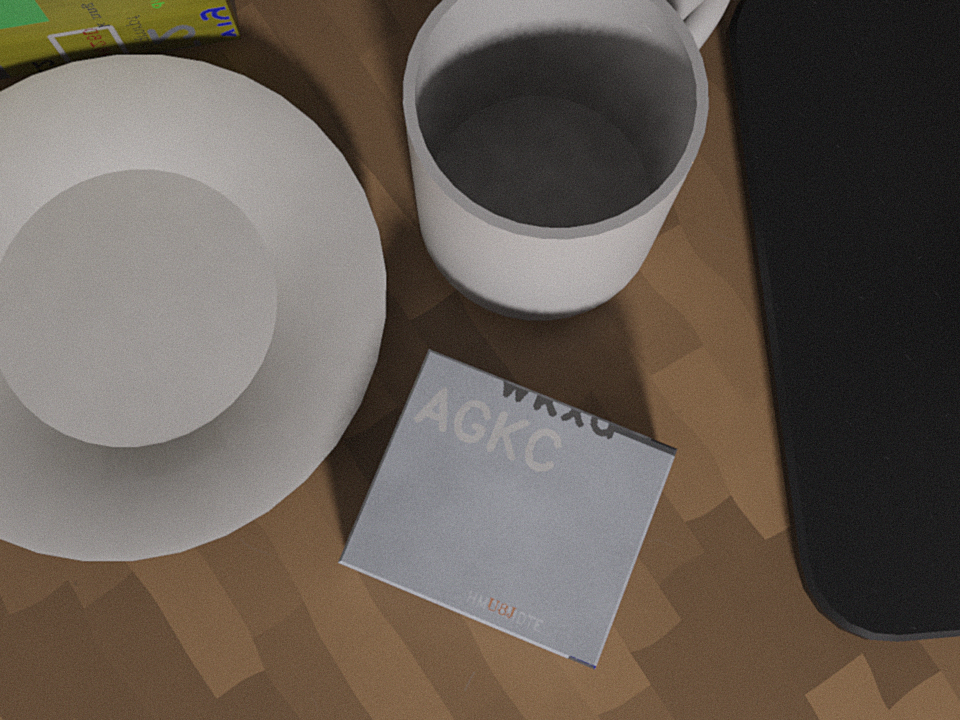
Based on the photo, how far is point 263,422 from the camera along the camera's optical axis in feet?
1.179

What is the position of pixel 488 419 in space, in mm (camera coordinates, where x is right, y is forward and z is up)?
(2, 340, -17)

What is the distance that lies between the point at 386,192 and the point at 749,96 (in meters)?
0.122

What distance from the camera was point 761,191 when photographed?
37.6 cm

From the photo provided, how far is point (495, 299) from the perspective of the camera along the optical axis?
0.362 metres

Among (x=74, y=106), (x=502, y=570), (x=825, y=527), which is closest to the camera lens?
(x=502, y=570)

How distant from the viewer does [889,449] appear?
0.359m

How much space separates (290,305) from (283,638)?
0.103 m

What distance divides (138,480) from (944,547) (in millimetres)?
244

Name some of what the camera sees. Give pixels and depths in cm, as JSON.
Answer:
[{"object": "box", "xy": [509, 508], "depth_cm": 33.5}]

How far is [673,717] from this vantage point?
35.2 centimetres

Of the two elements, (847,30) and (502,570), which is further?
(847,30)

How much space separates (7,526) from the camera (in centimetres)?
34.9

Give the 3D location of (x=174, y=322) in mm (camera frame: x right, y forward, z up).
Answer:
(-97, 372, 12)

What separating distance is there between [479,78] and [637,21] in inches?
2.38

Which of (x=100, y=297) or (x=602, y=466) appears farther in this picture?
(x=100, y=297)

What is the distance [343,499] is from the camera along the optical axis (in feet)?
1.197

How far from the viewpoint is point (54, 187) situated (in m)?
0.380
